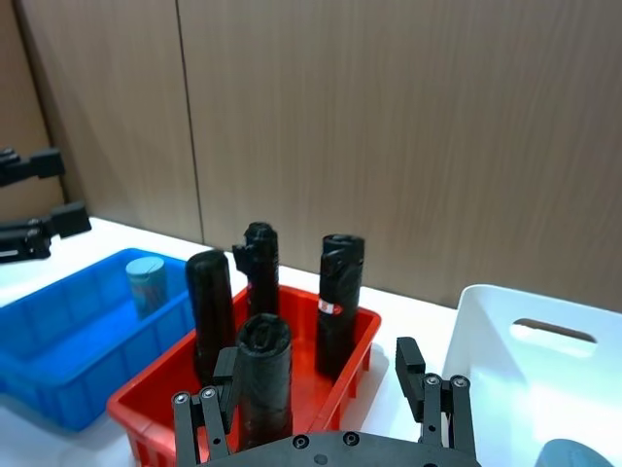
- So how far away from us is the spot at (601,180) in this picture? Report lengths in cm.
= 43.9
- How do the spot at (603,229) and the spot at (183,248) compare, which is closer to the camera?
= spot at (603,229)
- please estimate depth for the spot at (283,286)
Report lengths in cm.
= 50.0
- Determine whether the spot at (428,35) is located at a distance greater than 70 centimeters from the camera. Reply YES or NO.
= NO.
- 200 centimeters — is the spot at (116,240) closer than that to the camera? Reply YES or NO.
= YES.
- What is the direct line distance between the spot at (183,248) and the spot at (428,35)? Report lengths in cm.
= 55.7
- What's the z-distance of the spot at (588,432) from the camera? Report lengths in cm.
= 38.1
